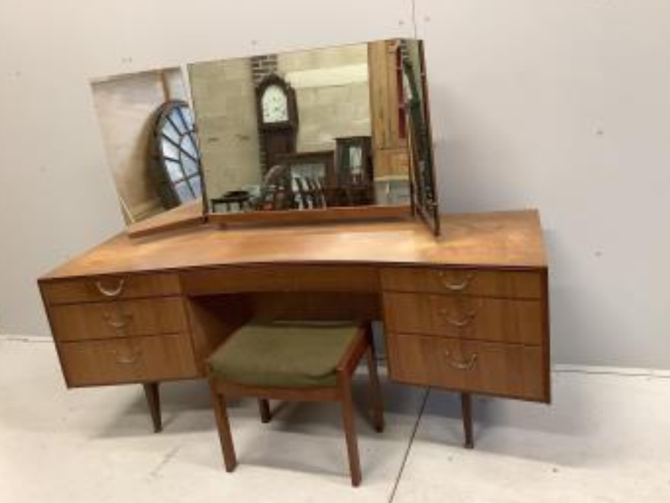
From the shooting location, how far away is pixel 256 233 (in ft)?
7.38

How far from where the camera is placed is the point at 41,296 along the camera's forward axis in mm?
2288

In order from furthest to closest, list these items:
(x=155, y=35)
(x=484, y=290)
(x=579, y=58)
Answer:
(x=155, y=35) → (x=579, y=58) → (x=484, y=290)

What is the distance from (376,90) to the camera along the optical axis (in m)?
2.08

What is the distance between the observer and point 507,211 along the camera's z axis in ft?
7.11

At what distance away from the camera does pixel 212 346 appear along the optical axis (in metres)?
2.13

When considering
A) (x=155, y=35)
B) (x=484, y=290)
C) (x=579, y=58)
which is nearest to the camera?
(x=484, y=290)

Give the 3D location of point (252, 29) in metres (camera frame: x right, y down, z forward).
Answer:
(-0.31, -0.82, 2.31)

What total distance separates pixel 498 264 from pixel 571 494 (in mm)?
672

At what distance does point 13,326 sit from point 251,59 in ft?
6.66

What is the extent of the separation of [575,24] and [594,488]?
1.39 meters

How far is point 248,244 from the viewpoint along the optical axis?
2.11 metres

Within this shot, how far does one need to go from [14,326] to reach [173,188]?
1482mm

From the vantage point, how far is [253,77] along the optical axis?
221cm

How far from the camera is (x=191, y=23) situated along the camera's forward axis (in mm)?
2373

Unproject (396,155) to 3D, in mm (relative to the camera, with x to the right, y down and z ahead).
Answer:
(209, -327, 2110)

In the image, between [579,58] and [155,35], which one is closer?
[579,58]

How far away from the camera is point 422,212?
2.08 metres

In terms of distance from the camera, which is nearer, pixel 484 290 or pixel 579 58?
pixel 484 290

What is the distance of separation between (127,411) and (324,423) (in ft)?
2.68

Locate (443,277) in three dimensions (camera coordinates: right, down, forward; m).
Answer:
(0.30, 0.07, 1.70)

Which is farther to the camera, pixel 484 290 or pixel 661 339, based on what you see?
pixel 661 339

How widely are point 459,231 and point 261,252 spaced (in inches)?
25.2
